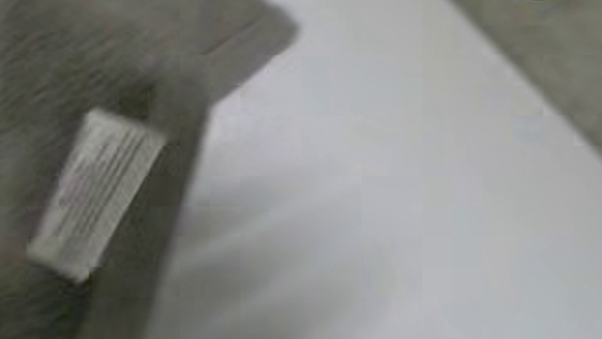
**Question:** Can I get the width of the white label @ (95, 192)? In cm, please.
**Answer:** about 2.6cm

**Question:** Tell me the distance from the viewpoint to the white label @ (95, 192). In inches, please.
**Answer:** about 10.2in

